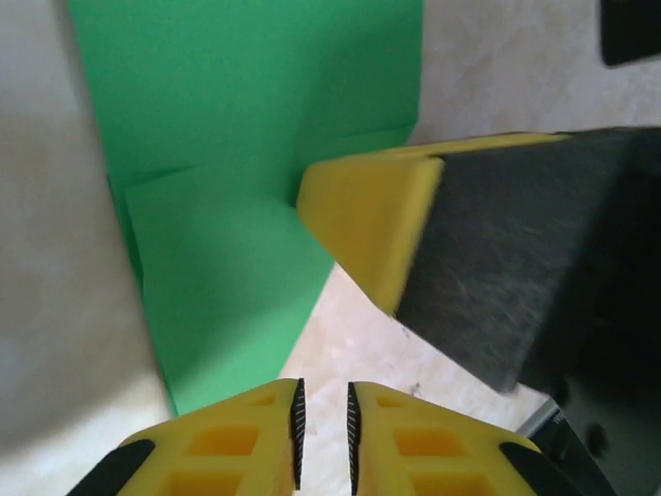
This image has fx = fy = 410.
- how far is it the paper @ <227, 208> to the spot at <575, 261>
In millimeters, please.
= 77
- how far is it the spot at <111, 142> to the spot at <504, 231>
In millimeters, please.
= 79
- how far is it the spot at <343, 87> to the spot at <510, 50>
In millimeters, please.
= 90
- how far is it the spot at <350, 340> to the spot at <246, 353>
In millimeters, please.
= 43
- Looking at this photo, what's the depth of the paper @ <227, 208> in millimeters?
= 100
